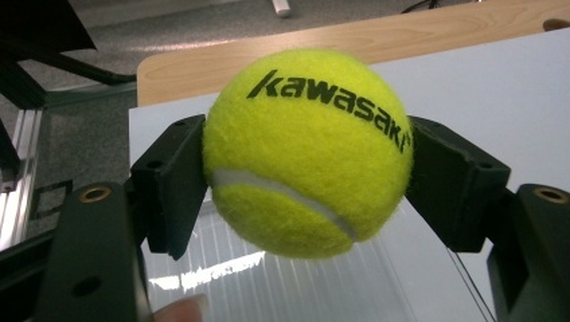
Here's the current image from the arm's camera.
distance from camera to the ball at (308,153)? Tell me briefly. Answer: Approximately 0.076m.
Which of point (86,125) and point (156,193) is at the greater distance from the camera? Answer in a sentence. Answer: That would be point (86,125).
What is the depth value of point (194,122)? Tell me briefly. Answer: About 0.098m from the camera.
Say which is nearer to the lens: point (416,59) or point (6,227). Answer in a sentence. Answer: Pretty sure it's point (416,59).
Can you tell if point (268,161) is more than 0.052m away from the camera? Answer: yes
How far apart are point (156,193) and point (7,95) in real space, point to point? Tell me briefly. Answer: Roughly 1.368m in a straight line.
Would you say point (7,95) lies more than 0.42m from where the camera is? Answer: yes
